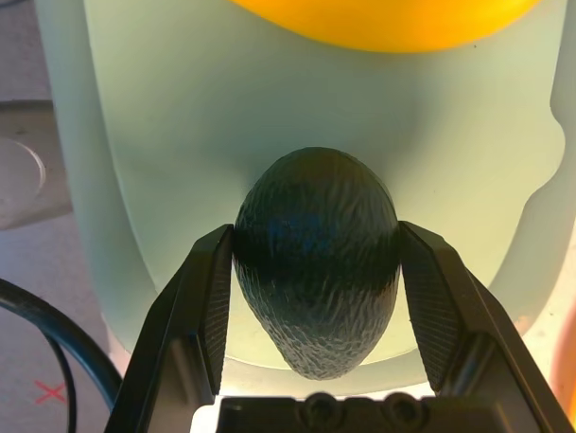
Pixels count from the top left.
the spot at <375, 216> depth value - 4.4 inches
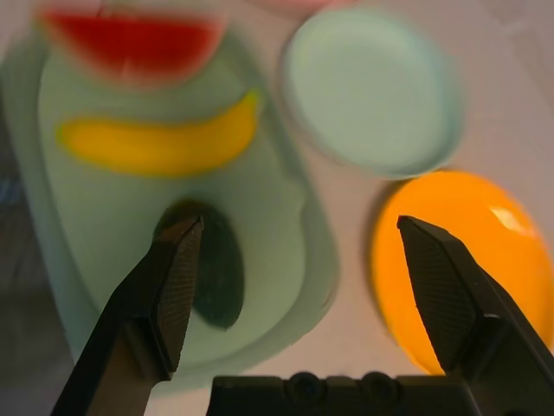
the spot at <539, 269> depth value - 12.8 inches
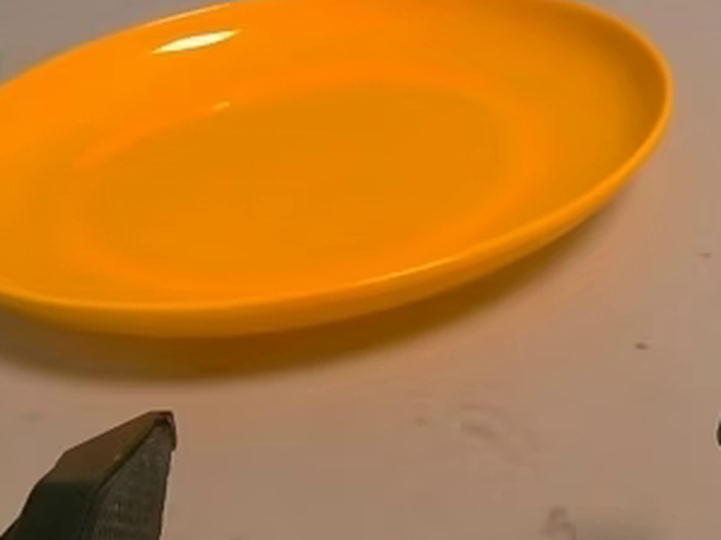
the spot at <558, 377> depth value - 7.0 inches
